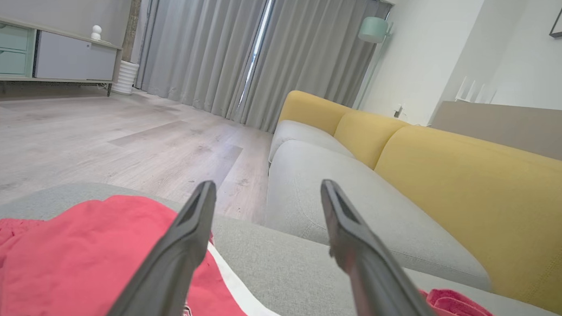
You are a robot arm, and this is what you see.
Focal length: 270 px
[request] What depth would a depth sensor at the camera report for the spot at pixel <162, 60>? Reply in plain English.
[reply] Approximately 11.3 feet.
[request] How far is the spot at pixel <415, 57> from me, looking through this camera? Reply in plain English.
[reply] Around 7.7 feet.
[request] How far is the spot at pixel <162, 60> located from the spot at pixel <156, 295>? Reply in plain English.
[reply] Close to 12.9 feet.
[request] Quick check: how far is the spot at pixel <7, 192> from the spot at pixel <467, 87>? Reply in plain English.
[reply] Looks like 8.0 feet.
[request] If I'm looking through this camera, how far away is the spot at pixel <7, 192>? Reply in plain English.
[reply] About 2.6 feet from the camera.
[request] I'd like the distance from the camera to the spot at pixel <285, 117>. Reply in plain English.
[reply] About 9.5 feet from the camera.
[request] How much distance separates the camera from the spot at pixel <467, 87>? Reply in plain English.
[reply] I'd say 5.9 feet.
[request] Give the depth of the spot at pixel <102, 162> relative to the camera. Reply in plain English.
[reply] The spot at pixel <102, 162> sits about 4.1 feet away.
